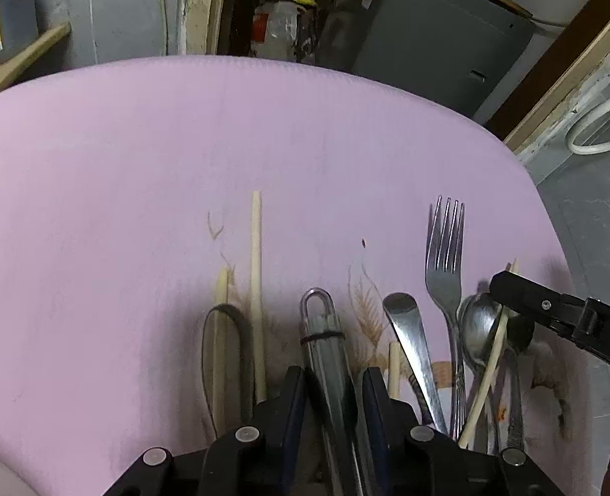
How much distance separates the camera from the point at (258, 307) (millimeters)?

126 mm

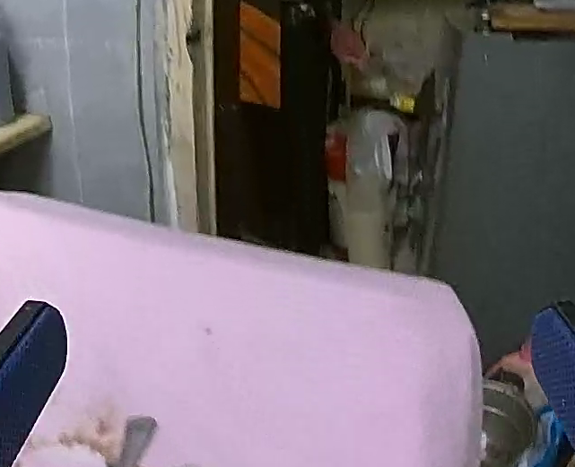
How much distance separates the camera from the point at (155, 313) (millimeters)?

395 mm

